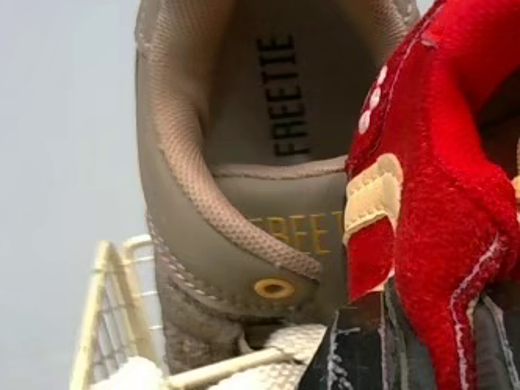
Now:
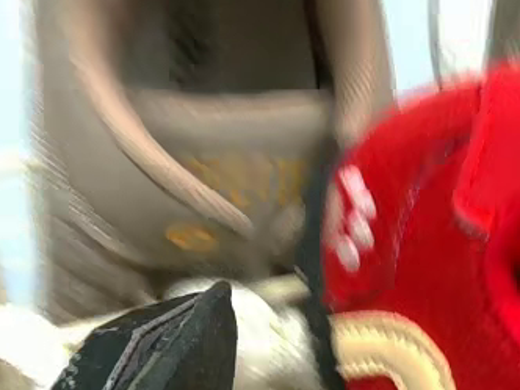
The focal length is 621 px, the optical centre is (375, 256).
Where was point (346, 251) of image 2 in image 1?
moved
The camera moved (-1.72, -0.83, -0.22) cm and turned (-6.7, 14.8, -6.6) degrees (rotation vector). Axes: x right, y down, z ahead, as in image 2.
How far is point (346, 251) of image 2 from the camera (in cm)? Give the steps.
Match in image 1: it moved, so can't triangulate
Estimated depth: about 11.6 cm
